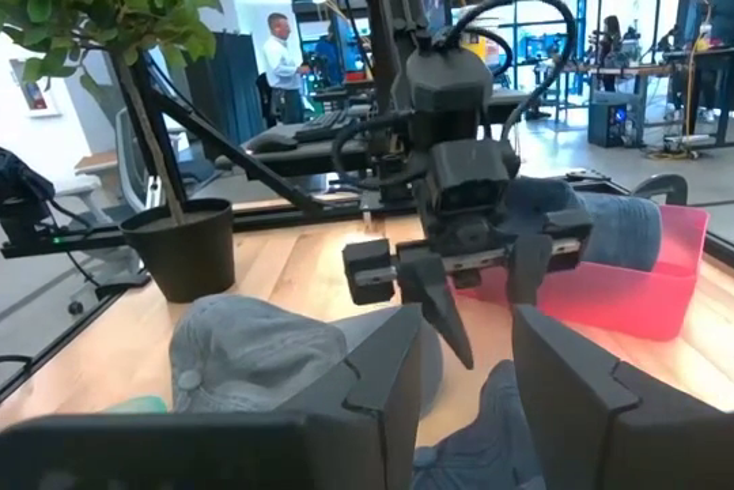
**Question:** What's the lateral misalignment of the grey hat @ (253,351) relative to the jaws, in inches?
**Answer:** 6 inches left

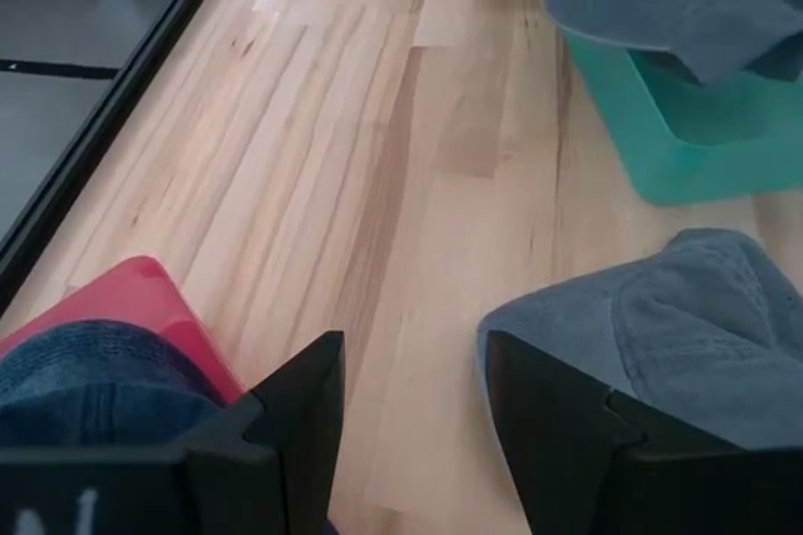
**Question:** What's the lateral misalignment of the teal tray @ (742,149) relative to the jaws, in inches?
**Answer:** 8 inches right

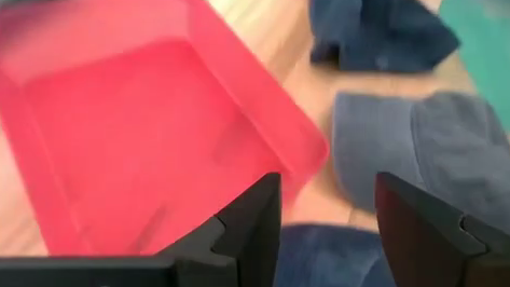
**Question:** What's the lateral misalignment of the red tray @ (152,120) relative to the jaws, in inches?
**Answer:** 6 inches left

